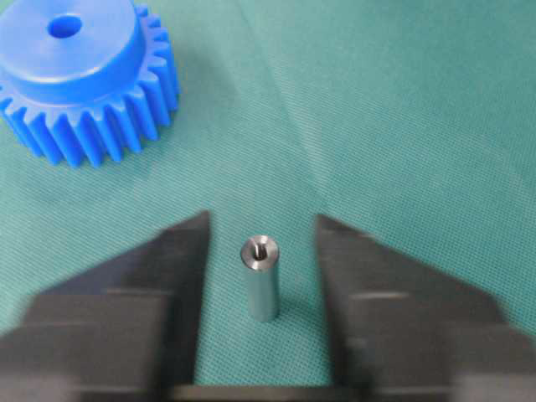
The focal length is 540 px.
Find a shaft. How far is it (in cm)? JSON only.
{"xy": [262, 280], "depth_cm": 16.7}
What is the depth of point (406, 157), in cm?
23.6
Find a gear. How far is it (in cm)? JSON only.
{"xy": [85, 75], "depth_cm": 20.7}
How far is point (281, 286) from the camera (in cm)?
20.8
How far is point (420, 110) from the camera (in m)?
0.250
